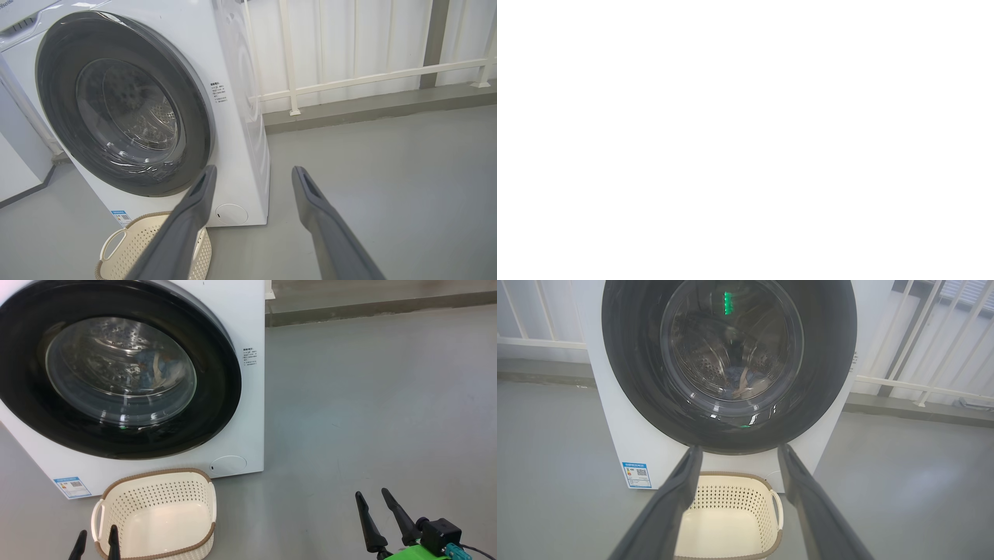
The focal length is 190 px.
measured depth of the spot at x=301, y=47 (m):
1.15
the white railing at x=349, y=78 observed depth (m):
1.21
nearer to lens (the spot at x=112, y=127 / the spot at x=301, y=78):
spot at x=112, y=127
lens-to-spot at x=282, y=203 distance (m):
0.71
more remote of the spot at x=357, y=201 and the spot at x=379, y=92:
spot at x=379, y=92
